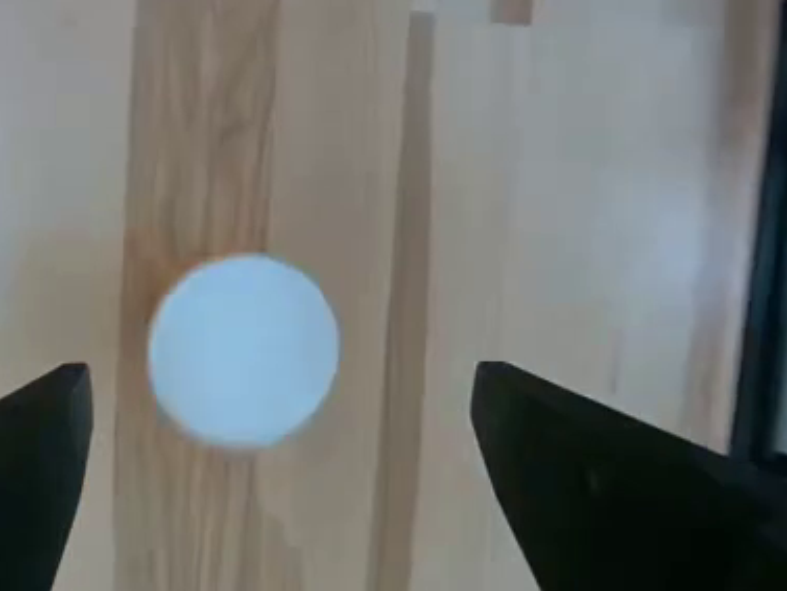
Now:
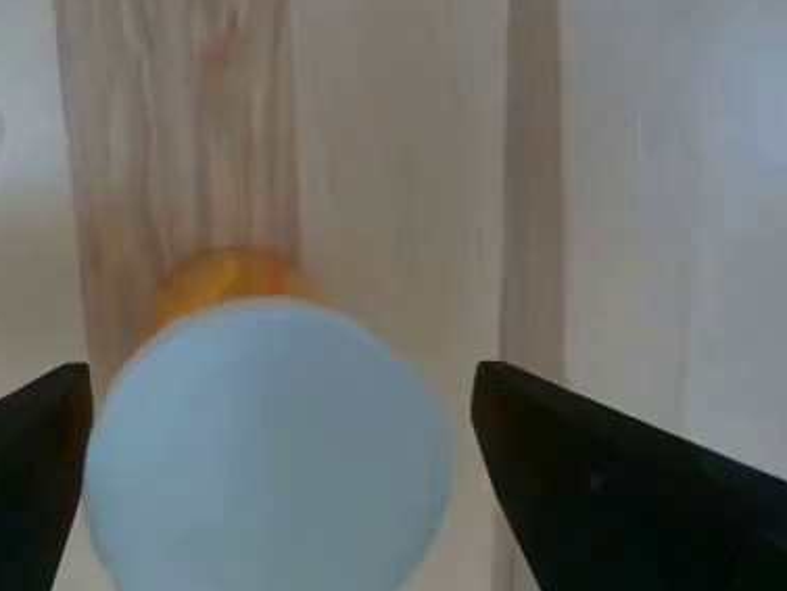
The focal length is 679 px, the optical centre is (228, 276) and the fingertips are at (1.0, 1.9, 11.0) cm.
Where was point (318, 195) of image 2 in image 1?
[280, 224]
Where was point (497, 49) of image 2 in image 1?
[394, 153]
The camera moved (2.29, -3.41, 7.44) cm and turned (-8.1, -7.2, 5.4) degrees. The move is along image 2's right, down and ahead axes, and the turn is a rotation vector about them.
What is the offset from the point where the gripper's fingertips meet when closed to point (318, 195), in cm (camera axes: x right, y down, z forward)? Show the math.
In image 1: (280, 224)
Lens distortion: small
Without the rotation = (280, 224) rotated by (8.1, 7.2, -5.4) degrees = (359, 115)
Disparity in y = 115 - 195 = -80 px
Pixels from centre = 115 - 276 = -161 px
Depth = (focal length * move down - pixels from centre * move ahead) / disparity = (679 * (-3.41) - (-161) * 7.44) / (-80) = (-2315.39 - (-1197.84)) / (-80) = -1117.55 / (-80) = 14.0 cm
Right of the camera = (x - centre x) * depth / focal length = (318 - 228) * 14.0 / 679 = 1.9 cm
Down from the camera = (y - centre y) * depth / focal length = (195 - 276) * 14.0 / 679 = -1.7 cm
From the fingertips = (right, down, depth) - fingertips = (1.9, -1.7, 14.0) - (1.0, 1.9, 11.0) = (0.9, -3.6, 3.0) cm
Between the fingers? no
